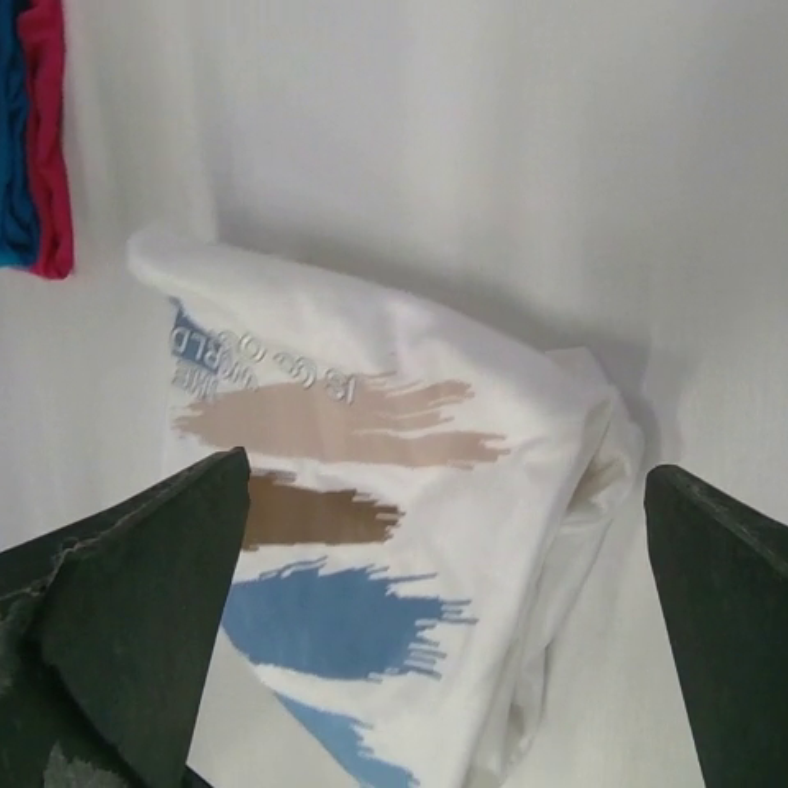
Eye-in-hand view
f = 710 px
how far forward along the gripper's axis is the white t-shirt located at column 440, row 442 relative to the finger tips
7.0cm
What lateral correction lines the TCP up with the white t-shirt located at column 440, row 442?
left by 0.3cm
